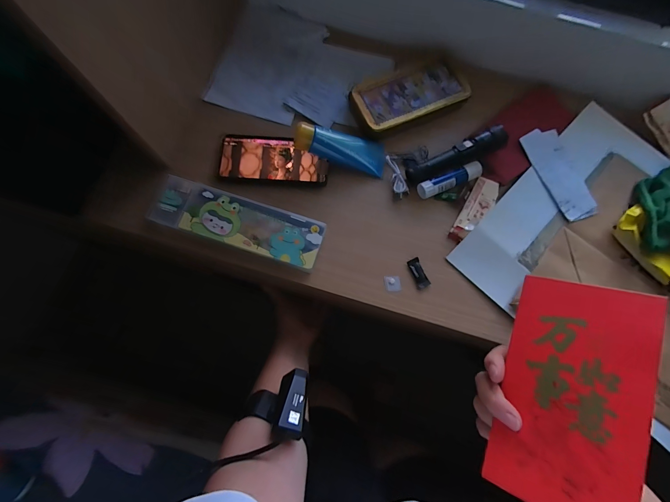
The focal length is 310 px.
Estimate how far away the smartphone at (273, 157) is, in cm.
47.2
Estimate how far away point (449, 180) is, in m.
0.45
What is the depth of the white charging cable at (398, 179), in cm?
47.2
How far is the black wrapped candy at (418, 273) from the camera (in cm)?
44.1
